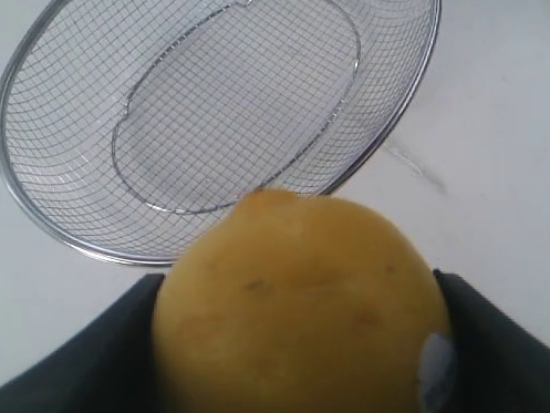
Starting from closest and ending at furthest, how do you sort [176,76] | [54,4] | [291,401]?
[291,401]
[54,4]
[176,76]

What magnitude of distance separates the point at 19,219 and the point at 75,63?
4.16 inches

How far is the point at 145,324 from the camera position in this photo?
0.097 m

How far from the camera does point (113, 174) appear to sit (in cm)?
35.2

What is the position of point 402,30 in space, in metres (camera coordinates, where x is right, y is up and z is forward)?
(0.085, 0.118, 0.356)

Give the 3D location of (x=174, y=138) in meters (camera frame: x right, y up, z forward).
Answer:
(-0.067, 0.045, 0.364)

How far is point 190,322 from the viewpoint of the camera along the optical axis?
0.300ft

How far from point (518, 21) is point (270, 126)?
214 millimetres

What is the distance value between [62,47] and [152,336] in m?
0.299

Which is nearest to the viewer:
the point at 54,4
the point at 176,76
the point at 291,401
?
the point at 291,401

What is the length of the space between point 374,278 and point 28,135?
29.4 cm

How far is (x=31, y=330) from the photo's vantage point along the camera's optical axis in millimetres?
327

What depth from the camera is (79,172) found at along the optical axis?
0.349 m

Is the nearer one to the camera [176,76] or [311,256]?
[311,256]

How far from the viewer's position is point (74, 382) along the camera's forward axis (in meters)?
0.078

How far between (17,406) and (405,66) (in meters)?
0.307

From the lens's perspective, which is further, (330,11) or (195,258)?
(330,11)

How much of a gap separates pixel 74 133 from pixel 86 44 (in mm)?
59

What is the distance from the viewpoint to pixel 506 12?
0.409 metres

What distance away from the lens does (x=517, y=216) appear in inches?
13.60

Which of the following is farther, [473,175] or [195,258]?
[473,175]

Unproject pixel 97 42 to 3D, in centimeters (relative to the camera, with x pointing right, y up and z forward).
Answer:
(-11.8, 10.9, 36.2)

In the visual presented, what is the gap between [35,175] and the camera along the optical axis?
325 millimetres
